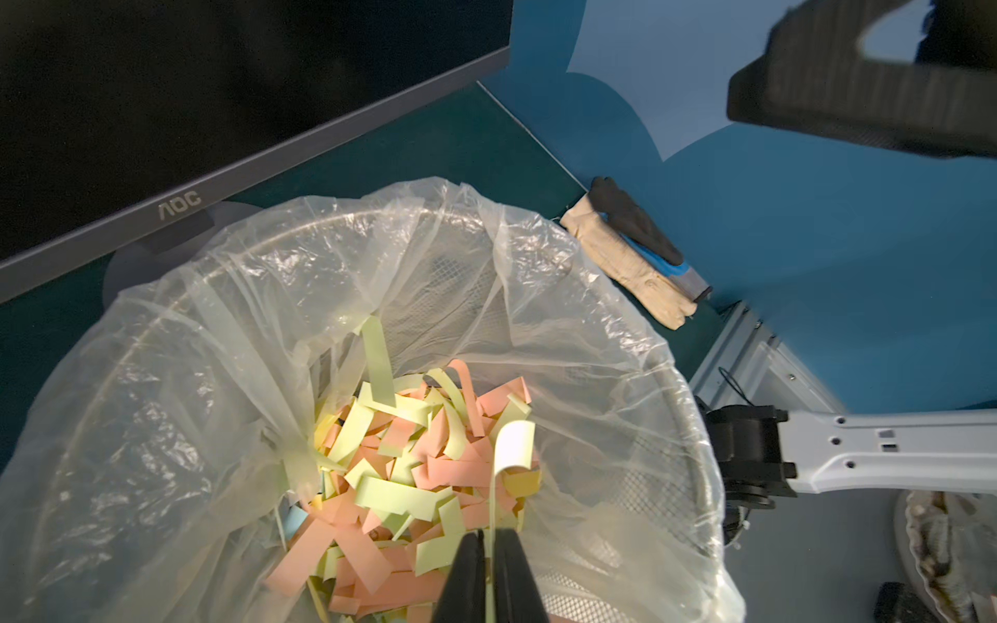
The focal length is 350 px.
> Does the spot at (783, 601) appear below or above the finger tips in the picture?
The spot at (783, 601) appears below the finger tips in the picture.
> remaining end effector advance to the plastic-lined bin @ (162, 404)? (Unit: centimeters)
I'd say 2.7 centimeters.
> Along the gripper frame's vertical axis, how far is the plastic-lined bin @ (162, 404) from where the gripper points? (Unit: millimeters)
The gripper should go 21 millimeters up.
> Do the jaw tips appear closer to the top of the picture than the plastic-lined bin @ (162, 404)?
No.
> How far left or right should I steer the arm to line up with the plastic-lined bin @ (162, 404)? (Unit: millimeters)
104 millimeters to the left.
